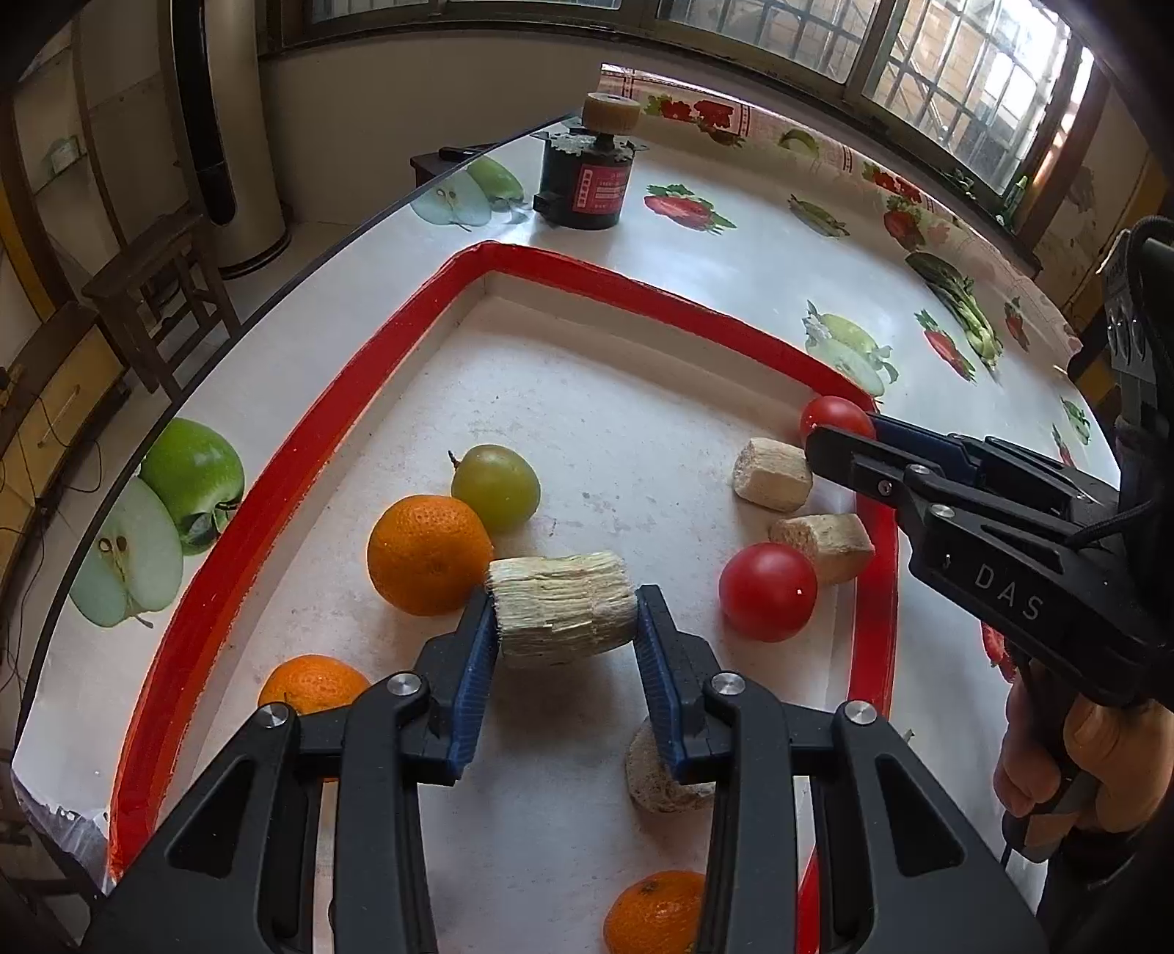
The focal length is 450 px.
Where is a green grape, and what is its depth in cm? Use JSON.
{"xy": [495, 478], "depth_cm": 13.5}
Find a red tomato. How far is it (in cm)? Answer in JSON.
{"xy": [768, 588], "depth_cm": 12.2}
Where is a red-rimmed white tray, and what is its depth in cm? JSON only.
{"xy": [629, 392], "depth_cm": 18.8}
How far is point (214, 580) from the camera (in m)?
0.10
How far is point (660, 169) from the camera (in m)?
0.35
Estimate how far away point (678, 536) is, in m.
0.16
